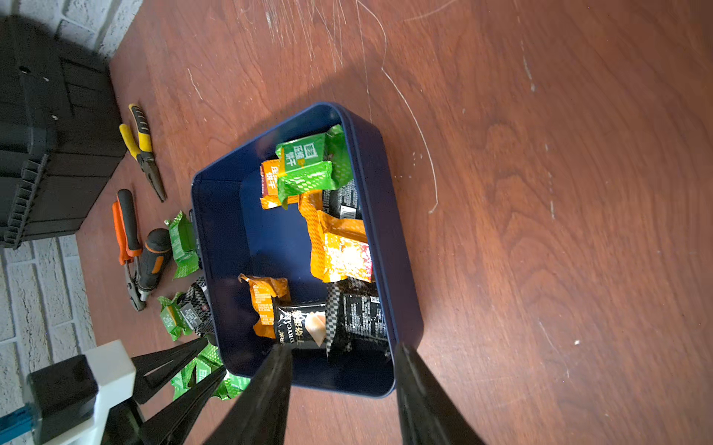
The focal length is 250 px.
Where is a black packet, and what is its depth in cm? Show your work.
Pixel: (300, 331)
Opposite edges: (299, 304), (299, 348)
Span in the image = 348 - 304 = 44 px
Actual span: about 3.9 cm
Depth = focal length * actual span / span in the image = 250 * 3.9 / 44 = 22.2 cm
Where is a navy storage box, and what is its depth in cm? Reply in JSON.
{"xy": [251, 240], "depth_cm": 29.1}
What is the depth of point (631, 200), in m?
0.14
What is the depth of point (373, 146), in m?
0.18
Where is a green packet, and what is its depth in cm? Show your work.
Pixel: (313, 156)
Opposite edges: (302, 138), (319, 189)
Span in the image = sqrt((319 - 302)^2 + (189 - 138)^2) = 54 px
Actual span: about 4.3 cm
Depth = focal length * actual span / span in the image = 250 * 4.3 / 54 = 19.9 cm
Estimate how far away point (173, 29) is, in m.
0.35
